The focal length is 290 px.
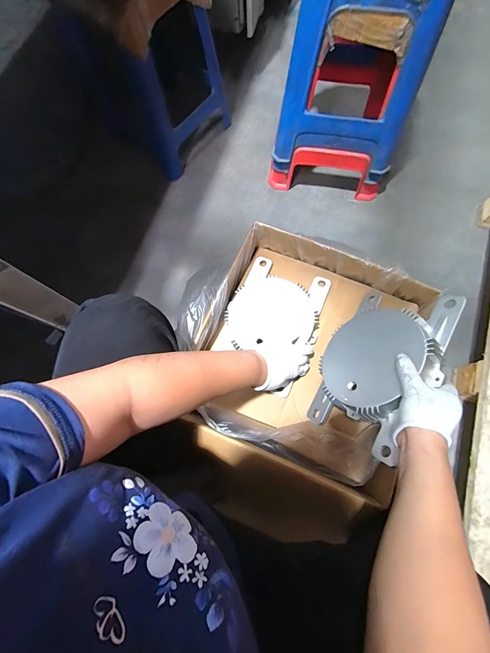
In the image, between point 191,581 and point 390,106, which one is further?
point 390,106

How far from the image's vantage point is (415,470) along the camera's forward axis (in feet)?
1.039

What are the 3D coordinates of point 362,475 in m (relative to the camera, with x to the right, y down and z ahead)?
(0.207, 0.260, 0.502)

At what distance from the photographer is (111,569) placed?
0.213 metres

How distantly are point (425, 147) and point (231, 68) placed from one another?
0.716 metres

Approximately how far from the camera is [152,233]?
88.5cm

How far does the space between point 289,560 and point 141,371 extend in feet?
1.167

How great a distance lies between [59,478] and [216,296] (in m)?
0.399

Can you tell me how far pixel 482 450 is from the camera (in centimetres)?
56.9

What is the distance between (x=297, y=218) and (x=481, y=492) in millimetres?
797

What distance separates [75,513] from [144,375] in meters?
0.130

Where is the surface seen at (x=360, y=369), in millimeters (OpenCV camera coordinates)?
(186, 70, 460)

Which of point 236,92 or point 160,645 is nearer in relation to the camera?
point 160,645

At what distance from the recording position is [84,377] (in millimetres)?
287

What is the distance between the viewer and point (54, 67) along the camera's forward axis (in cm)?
93.2

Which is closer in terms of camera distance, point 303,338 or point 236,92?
point 303,338

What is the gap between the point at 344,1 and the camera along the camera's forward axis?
0.519m

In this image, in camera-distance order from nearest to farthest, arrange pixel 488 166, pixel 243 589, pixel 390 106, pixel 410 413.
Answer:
pixel 410 413, pixel 243 589, pixel 390 106, pixel 488 166

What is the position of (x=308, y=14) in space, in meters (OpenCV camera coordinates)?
(0.124, -0.611, 0.560)

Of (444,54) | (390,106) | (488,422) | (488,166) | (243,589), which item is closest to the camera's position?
(243,589)

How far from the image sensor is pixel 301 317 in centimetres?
55.7

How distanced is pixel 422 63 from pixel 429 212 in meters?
0.402

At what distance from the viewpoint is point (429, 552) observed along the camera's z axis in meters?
0.261
